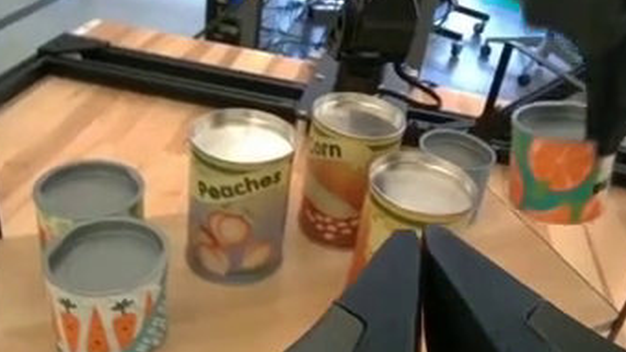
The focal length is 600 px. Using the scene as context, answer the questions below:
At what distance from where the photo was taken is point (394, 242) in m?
0.097

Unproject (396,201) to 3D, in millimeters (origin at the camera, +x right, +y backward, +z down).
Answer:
(49, -342, 15)

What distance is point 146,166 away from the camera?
0.592 metres

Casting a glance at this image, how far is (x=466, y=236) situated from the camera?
1.596 ft

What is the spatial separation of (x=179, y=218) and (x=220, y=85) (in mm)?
304

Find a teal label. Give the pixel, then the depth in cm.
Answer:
[560, 163], 35.5 cm

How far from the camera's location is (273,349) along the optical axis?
37.0 cm

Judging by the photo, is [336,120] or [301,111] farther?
[301,111]

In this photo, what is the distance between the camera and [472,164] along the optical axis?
0.483 meters

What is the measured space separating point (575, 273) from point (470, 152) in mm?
128

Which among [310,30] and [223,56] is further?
[310,30]

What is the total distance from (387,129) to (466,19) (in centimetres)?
365.6

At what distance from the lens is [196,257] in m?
0.410

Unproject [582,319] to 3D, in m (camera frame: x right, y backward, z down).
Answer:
(0.196, -0.421, 0.104)

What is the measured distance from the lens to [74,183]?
39.5 centimetres

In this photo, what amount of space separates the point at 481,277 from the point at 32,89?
0.707 m

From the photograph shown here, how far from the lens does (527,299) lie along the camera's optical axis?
0.241 ft

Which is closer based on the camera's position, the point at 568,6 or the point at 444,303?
the point at 444,303
